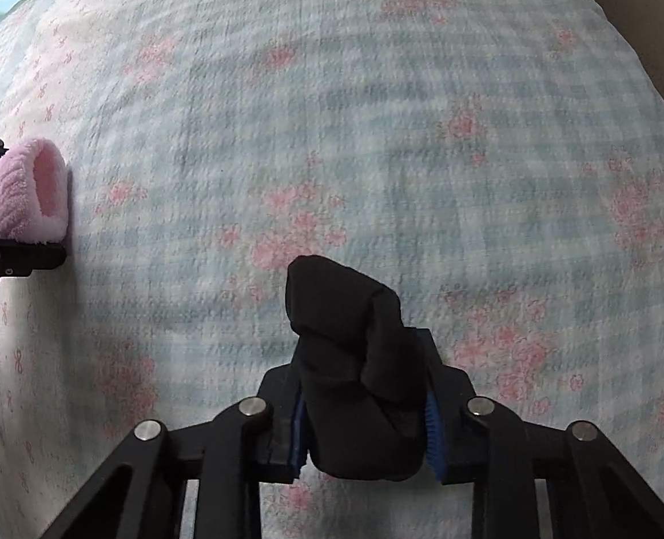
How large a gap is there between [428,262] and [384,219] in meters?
0.024

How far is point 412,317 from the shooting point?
127 millimetres

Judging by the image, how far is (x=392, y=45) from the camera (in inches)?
5.88

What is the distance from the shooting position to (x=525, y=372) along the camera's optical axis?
0.116 metres

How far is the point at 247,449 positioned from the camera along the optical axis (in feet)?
0.236

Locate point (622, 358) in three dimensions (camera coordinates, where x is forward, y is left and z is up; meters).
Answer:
(0.108, -0.121, -0.040)

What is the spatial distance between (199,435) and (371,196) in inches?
4.15

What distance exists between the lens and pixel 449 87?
5.54 inches

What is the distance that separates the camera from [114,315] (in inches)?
5.79

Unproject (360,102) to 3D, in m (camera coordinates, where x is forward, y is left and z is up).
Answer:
(0.146, -0.012, 0.076)

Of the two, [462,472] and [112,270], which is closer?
[462,472]

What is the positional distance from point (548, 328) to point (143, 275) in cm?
17.6

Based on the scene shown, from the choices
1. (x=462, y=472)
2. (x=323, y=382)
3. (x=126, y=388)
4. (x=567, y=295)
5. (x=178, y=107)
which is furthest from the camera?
(x=178, y=107)

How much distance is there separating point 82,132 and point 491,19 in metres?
0.261

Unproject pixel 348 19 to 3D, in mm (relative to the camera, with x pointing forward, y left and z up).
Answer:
(157, -6, 136)

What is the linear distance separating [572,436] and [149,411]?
16.1 centimetres

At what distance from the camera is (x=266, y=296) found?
0.449 ft

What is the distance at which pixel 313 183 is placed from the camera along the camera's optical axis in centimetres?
14.2

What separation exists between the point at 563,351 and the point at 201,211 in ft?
0.537

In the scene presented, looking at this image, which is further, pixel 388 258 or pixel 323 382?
pixel 388 258

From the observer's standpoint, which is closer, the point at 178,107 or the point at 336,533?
the point at 336,533

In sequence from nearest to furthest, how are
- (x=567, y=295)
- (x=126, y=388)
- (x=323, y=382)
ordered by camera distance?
1. (x=323, y=382)
2. (x=567, y=295)
3. (x=126, y=388)

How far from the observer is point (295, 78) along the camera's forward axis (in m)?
0.154
